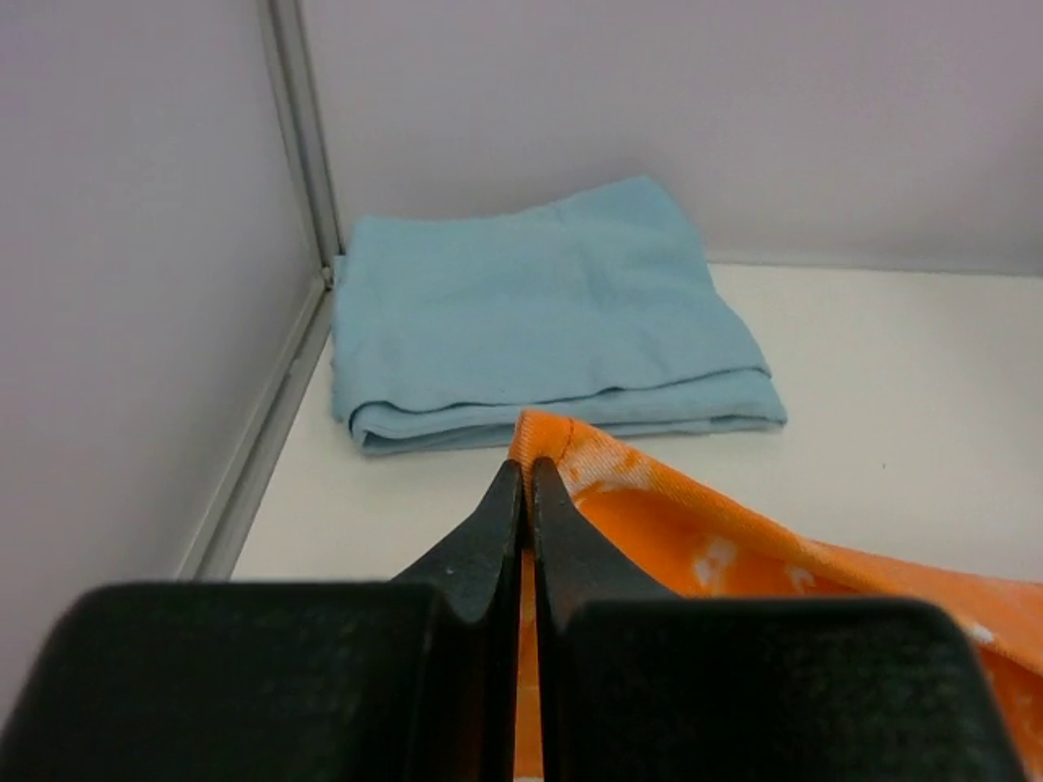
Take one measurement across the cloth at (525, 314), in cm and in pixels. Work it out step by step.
True size ≈ 32.7 cm
Opposite edges: (332, 326), (723, 302)
Size in pixels = √((723 - 332)² + (326 - 302)²) = 392 px
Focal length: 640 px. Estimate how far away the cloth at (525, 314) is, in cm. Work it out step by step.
Distance = focal length × true size / size in pixels = 640 × 32.7 / 392 = 53.4 cm
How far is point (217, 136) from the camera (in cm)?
46.7
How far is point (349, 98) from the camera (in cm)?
59.5
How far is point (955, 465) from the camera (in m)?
0.47
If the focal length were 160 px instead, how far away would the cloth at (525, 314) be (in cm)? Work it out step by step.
Distance = focal length × true size / size in pixels = 160 × 32.7 / 392 = 13.3 cm
